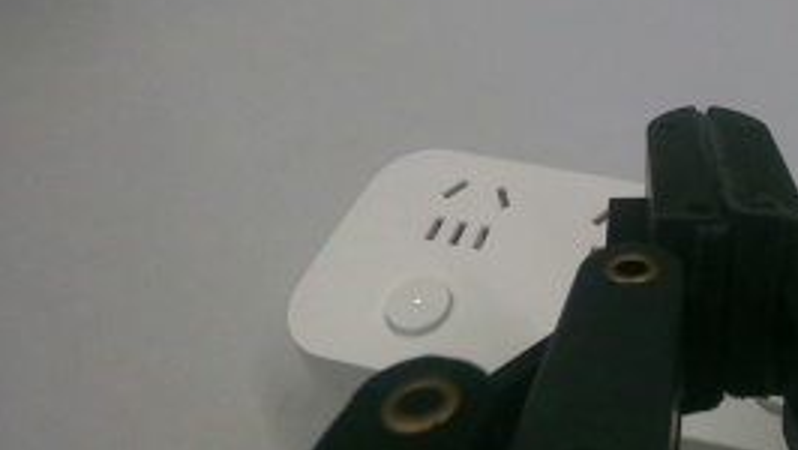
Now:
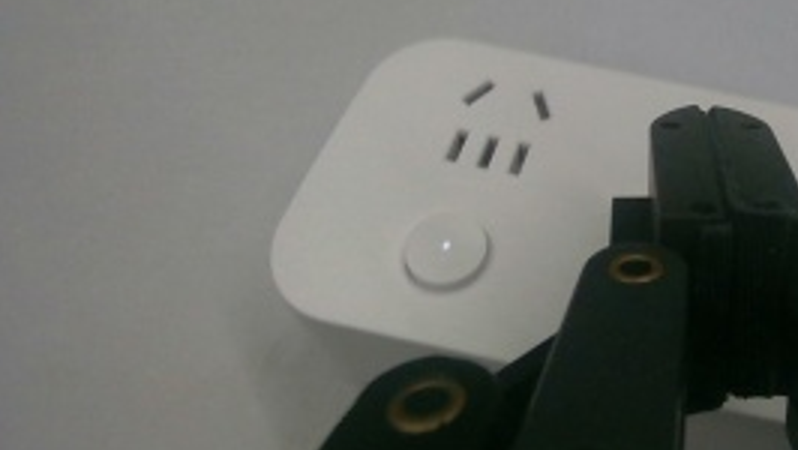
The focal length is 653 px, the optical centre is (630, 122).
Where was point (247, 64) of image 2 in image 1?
[282, 176]
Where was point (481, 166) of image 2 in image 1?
[451, 243]
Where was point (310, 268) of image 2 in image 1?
[315, 319]
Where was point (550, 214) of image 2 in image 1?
[502, 278]
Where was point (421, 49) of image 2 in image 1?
[414, 157]
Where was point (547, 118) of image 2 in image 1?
[507, 207]
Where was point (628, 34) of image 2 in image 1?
[592, 144]
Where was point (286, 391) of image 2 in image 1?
[292, 431]
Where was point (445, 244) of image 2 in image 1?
[417, 300]
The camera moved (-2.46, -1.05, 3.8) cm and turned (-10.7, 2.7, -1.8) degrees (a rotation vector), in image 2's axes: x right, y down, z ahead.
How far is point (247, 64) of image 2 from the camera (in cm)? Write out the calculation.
In image 1: (282, 176)
Lens distortion: small
Without the rotation = (282, 176) rotated by (10.7, -2.7, 1.8) degrees = (240, 42)
Shift in y = 42 - 64 = -22 px
Pixels from centre = 42 - 122 = -80 px
Depth = (focal length * move down - pixels from centre * move ahead) / shift = (653 * (-1.05) - (-80) * 3.8) / (-22) = (-685.65 - (-304)) / (-22) = -381.65 / (-22) = 17.3 cm
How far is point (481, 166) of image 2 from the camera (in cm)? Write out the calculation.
In image 1: (451, 243)
Lens distortion: small
Without the rotation = (451, 243) rotated by (10.7, -2.7, 1.8) degrees = (419, 114)
Shift in x = 419 - 481 = -62 px
Pixels from centre = 419 - 630 = -211 px
Depth = (focal length * move right - pixels from centre * move ahead) / shift = (653 * (-2.46) - (-211) * 3.8) / (-62) = (-1606.38 - (-801.8)) / (-62) = -804.58 / (-62) = 13.0 cm
